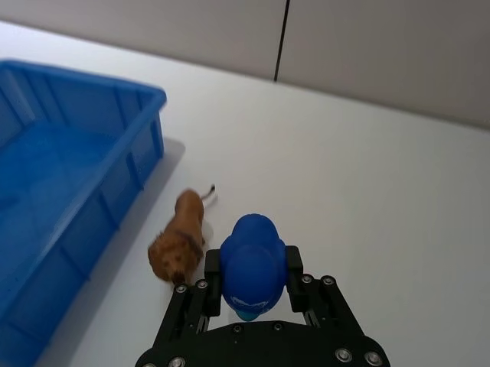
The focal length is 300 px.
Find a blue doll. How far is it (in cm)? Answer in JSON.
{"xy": [253, 253], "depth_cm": 15.2}
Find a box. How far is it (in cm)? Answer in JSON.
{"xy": [77, 85], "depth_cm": 29.4}
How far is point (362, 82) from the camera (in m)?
0.414
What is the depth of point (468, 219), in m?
0.298
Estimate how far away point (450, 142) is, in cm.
37.7
